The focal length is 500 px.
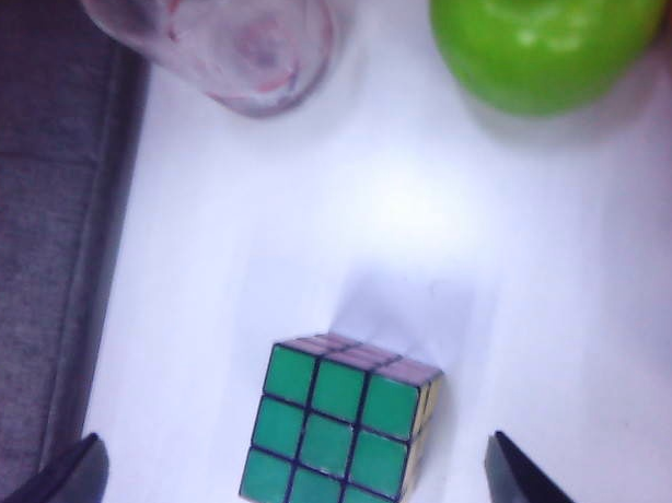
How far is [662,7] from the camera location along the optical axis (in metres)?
0.16

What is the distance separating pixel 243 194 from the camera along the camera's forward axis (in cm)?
26.1

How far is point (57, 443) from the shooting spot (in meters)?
0.27

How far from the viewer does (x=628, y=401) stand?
198 mm

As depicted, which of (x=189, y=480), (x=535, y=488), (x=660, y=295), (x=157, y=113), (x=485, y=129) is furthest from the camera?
(x=157, y=113)

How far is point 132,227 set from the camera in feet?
0.92

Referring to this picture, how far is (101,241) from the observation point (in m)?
0.28

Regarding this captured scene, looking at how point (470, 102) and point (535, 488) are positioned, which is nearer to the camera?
point (535, 488)

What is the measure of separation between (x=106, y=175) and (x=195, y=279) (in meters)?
0.08

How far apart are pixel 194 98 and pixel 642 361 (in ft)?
0.82

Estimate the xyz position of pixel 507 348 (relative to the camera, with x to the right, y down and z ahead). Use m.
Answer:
(0.074, 0.042, 0.214)

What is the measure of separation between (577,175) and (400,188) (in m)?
0.08

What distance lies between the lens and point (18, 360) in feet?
0.89

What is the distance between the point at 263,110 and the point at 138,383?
0.520ft

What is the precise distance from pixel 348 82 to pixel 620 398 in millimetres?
185

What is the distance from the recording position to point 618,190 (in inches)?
8.09

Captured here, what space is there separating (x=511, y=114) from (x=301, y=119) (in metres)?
0.10

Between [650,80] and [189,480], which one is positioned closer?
[650,80]

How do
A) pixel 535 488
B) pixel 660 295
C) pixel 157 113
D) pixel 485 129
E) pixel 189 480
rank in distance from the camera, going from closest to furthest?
pixel 535 488, pixel 660 295, pixel 485 129, pixel 189 480, pixel 157 113

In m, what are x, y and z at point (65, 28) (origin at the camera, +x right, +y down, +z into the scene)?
(-0.149, -0.122, 0.275)

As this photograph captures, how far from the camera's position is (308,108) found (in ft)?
0.83

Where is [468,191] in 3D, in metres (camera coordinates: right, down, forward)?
(0.060, -0.027, 0.225)

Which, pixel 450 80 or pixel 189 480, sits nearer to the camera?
pixel 450 80
